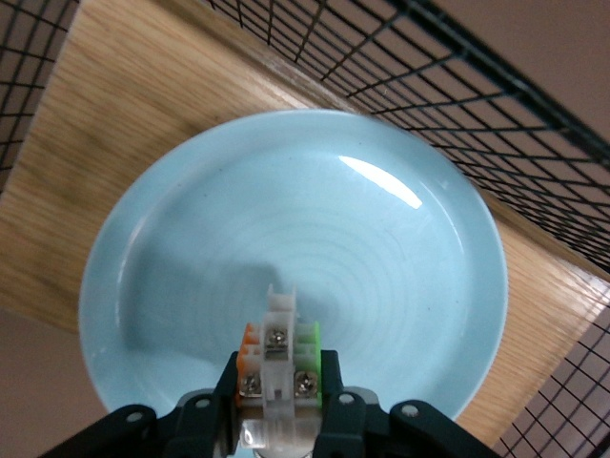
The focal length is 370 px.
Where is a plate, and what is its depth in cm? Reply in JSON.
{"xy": [400, 277], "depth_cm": 17.8}
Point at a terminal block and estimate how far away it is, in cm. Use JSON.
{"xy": [277, 358], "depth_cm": 12.7}
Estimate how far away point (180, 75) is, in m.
0.144
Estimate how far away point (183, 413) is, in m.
0.112
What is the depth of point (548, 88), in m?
0.313
